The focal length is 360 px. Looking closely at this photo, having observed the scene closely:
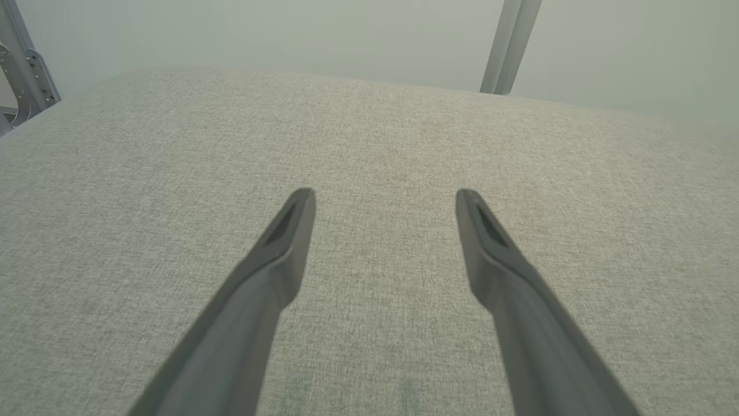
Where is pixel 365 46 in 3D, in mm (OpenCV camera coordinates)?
(-5, -319, 667)

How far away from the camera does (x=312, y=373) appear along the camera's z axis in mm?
163

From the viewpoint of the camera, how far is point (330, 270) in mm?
199

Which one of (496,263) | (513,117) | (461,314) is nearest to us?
(496,263)

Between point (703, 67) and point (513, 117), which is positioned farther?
point (703, 67)

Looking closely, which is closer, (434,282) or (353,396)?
(353,396)

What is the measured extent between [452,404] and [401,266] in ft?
0.24

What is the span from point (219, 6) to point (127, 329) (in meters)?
0.66

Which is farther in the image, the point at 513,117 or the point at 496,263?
the point at 513,117

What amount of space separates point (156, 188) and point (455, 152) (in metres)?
0.23

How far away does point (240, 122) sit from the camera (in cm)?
30.6

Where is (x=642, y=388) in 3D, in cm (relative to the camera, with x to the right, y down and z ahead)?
(13.0, 8.6, 16.5)

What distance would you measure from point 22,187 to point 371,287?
0.827ft

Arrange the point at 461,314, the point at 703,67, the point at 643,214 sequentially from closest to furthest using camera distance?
the point at 461,314, the point at 643,214, the point at 703,67

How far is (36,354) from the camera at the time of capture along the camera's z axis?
0.526 feet

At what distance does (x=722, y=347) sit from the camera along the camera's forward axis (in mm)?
180

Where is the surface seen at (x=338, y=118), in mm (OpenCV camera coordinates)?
(-27, -83, 321)

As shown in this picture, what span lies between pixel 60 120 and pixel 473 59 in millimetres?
646

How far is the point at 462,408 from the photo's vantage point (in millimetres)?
158

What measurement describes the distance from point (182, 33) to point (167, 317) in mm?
698

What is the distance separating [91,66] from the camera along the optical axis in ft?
2.43

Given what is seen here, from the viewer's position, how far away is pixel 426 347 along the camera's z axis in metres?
0.17

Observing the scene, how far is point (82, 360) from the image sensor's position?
0.16 m
